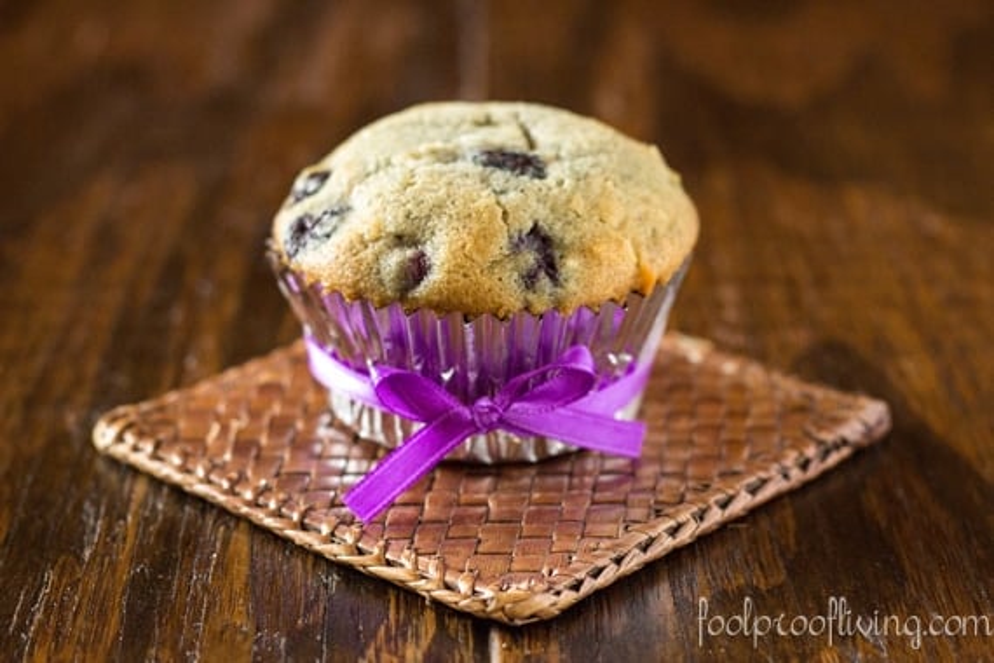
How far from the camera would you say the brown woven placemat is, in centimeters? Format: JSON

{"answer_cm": 38.2}

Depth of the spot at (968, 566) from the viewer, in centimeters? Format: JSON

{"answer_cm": 37.4}

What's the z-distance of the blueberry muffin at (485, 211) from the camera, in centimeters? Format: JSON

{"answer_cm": 38.0}

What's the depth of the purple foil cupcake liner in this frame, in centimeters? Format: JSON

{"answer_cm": 38.6}

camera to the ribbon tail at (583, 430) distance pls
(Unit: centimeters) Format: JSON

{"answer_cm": 39.2}

